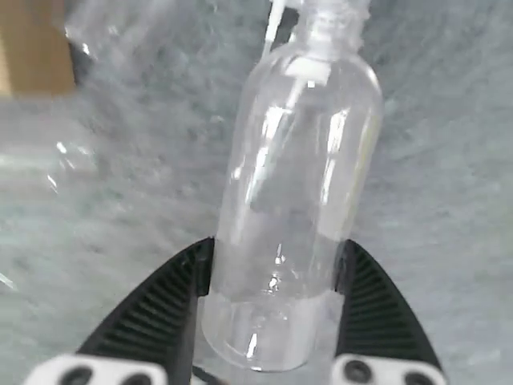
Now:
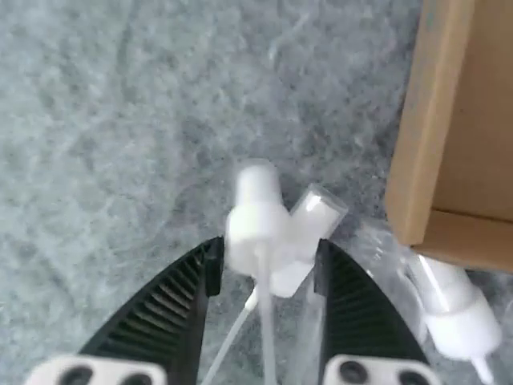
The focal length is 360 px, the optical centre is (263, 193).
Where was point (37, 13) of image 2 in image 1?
out of view
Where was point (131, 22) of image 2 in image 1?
out of view
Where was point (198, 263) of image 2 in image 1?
on the gripper
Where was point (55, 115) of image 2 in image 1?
out of view
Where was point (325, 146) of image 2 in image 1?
out of view
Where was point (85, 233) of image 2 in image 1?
out of view
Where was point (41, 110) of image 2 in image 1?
out of view
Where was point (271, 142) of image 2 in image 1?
out of view
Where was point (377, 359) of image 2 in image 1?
on the gripper
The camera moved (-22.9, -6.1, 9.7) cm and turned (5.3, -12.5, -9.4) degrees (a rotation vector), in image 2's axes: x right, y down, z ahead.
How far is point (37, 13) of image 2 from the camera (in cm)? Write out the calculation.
Same point in image 1: out of view, so can't triangulate
Depth ≈ 17.6 cm
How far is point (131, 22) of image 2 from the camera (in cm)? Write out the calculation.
Same point in image 1: out of view, so can't triangulate
Depth ≈ 16.3 cm
